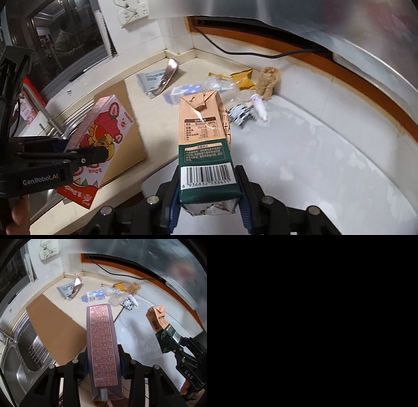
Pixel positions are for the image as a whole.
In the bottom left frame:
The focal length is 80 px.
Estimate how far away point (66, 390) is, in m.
0.040
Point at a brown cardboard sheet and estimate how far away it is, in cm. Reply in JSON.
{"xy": [54, 326], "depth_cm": 27.8}
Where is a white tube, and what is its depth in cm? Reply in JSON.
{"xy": [134, 300], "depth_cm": 34.7}
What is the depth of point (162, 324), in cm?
12.0
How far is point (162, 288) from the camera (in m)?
0.271
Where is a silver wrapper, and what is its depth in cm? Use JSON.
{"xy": [70, 289], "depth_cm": 38.6}
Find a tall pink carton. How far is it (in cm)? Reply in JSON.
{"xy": [102, 342], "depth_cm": 9.2}
